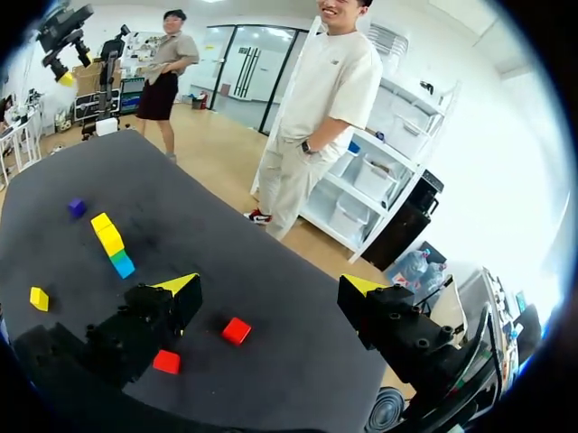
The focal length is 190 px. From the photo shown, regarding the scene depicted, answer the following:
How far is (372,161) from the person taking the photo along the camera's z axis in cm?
137.0

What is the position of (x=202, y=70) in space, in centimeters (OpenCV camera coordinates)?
(-163.3, -309.4, 315.9)

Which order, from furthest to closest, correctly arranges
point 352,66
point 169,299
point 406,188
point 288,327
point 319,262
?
point 319,262, point 406,188, point 352,66, point 288,327, point 169,299

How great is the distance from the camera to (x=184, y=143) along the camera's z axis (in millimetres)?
2163

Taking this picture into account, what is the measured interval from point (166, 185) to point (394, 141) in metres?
1.273

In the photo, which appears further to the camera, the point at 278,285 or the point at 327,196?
the point at 327,196

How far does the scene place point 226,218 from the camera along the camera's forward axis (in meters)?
0.430

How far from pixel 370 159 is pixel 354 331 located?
157.0 cm

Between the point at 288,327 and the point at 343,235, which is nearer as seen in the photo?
the point at 288,327

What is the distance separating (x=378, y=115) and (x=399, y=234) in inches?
41.05

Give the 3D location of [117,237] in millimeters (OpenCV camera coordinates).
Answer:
(-224, 39, 198)

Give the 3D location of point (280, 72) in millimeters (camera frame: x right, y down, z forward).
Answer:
(66, -2342, 2631)

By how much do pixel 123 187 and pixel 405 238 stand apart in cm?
181.0

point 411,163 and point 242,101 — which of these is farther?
point 242,101

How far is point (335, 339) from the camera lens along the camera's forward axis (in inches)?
11.03

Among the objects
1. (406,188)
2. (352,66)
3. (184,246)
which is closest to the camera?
(184,246)

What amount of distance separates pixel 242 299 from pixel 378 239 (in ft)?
5.015

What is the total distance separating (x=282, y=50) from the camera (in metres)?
2.420

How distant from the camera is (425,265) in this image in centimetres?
122.8

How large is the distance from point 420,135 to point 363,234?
1.037 meters

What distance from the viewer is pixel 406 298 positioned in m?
0.063

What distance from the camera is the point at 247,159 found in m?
2.359

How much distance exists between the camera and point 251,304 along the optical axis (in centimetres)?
29.5
